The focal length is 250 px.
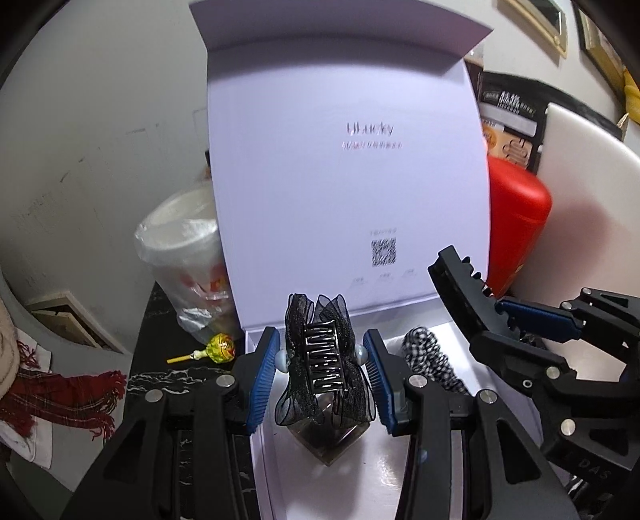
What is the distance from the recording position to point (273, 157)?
147mm

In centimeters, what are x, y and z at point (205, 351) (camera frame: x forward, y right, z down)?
(21.1, -11.0, 7.8)

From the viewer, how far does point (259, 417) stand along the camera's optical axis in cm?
7.1

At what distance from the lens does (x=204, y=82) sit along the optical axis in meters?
0.224

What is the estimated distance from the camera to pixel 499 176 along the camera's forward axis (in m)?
0.164

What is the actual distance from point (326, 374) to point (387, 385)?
0.094 ft

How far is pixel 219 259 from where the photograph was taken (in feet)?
0.548

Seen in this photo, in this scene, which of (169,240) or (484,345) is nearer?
(484,345)

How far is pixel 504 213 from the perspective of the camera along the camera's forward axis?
17.0cm

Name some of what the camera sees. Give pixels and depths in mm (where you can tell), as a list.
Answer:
- yellow lollipop (218, 349): 205 mm
- smoky square block (330, 444): 138 mm
- plastic-wrapped cup (184, 255): 153 mm
- red scarf (64, 400)
- open white box (264, 459): 124 mm

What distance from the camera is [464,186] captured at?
167 mm

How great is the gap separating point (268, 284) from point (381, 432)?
0.492ft

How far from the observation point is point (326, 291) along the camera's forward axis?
17.7cm

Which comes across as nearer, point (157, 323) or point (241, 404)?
point (241, 404)

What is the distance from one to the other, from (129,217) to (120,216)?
2.2cm

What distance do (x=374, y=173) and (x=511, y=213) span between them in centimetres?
13.5

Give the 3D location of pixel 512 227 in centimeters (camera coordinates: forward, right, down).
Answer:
(17.2, 17.8, -3.9)
